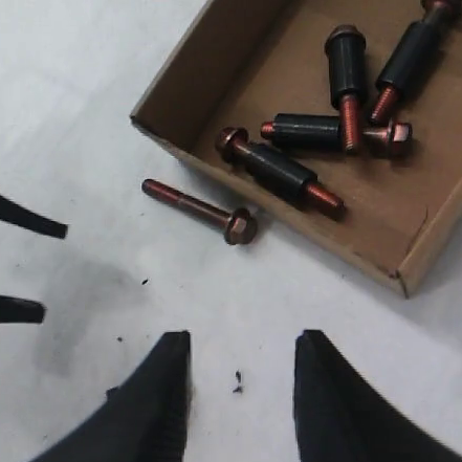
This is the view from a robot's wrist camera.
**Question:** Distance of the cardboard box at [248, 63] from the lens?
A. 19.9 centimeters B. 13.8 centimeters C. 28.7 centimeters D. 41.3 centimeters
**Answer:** C

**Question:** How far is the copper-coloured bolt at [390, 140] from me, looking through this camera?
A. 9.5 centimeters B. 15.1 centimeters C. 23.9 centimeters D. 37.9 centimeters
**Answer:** C

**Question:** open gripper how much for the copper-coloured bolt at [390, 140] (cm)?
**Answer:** 2.0 centimeters

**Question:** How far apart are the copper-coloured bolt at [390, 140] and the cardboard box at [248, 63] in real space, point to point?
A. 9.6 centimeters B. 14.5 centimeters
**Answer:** A

